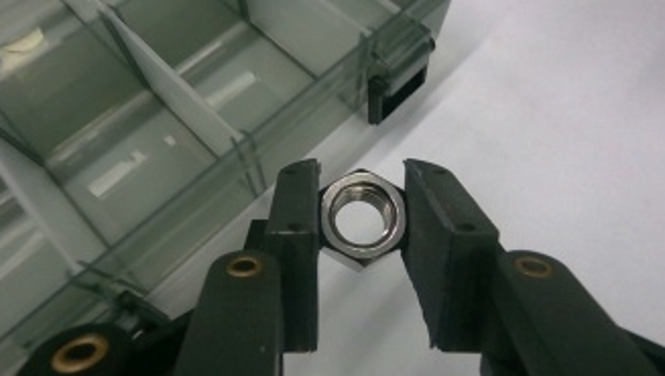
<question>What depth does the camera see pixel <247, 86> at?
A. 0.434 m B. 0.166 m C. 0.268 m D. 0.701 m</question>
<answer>B.</answer>
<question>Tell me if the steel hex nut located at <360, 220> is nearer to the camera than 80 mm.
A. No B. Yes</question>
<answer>A.</answer>
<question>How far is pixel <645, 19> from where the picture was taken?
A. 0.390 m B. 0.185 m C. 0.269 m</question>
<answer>B.</answer>
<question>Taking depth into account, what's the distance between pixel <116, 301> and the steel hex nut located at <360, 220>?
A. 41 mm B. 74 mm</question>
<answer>B.</answer>
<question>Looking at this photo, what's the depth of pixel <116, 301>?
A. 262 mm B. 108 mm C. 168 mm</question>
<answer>B.</answer>
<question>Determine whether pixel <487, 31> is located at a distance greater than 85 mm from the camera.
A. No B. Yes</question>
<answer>B.</answer>
